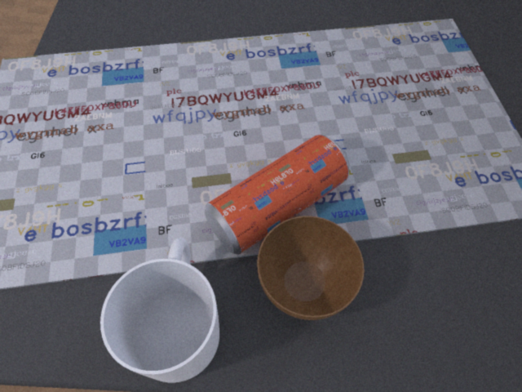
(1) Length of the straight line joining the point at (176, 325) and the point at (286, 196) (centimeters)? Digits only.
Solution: 14
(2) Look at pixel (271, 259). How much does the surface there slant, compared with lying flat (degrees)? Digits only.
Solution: 56
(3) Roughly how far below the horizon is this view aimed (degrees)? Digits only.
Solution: 60
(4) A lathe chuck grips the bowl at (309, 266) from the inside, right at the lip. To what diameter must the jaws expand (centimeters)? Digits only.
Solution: 8
